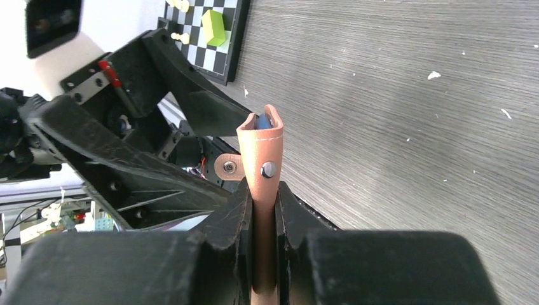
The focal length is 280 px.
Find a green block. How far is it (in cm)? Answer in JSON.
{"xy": [212, 17], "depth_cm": 44.7}
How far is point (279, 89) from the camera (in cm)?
39.6
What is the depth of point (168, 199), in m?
0.19
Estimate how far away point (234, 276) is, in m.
0.07
